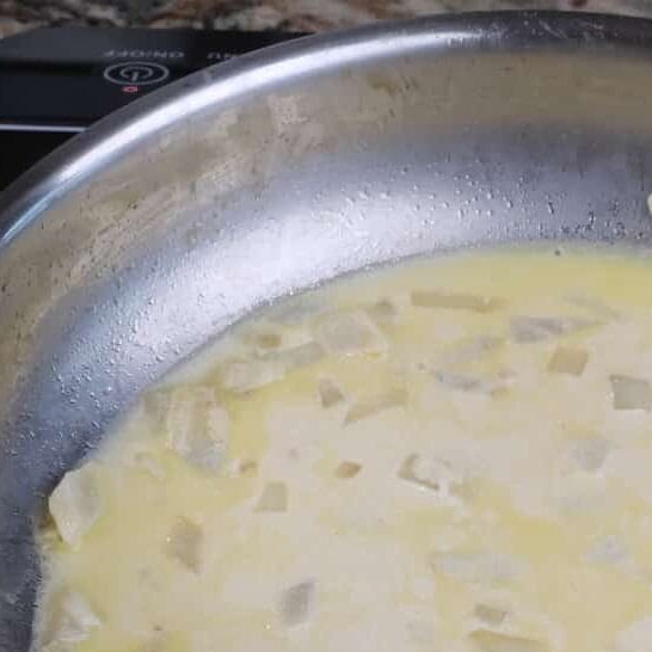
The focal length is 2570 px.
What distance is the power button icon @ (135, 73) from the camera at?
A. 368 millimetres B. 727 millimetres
B. 727 millimetres
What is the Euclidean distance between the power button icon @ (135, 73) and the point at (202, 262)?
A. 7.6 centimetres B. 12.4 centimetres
A. 7.6 centimetres
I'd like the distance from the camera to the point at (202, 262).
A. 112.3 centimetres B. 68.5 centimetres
B. 68.5 centimetres
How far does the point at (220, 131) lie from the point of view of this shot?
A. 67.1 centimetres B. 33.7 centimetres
A. 67.1 centimetres
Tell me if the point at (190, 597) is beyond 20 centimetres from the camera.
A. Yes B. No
A. Yes
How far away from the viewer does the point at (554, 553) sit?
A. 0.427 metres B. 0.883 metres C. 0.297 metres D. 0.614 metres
D. 0.614 metres
